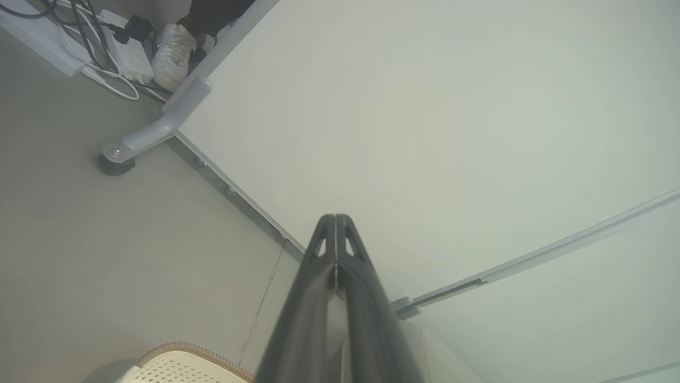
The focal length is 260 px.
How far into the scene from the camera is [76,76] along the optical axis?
598mm

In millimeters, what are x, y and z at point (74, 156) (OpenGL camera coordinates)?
(-555, 98, -512)

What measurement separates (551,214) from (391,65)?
634 millimetres

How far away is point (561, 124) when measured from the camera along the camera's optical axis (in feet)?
1.970

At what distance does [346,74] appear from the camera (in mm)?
576

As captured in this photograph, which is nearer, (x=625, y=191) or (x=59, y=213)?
(x=59, y=213)

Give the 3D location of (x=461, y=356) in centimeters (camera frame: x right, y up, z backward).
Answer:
(56.6, -71.4, -118.4)

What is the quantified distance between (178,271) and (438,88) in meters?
0.718

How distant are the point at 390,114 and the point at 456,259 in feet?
1.793

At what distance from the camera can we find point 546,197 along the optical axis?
713mm

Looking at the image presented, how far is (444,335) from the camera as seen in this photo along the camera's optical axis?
1110 mm

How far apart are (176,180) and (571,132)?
101.8 centimetres

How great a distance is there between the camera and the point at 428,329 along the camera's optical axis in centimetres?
110.1

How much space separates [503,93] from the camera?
1.887 feet

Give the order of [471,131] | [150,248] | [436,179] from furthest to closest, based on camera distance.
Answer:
[436,179] > [471,131] > [150,248]

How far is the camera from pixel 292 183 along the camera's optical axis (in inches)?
29.27

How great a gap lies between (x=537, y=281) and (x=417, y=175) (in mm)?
626

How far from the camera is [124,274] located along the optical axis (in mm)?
488

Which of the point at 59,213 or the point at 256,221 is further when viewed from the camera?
the point at 256,221

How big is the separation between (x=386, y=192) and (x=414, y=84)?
28.7 cm

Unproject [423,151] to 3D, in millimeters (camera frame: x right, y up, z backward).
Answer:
(212, 134, -664)

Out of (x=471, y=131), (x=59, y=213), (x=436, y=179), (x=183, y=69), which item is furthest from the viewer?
(x=183, y=69)

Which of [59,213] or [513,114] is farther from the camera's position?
[513,114]
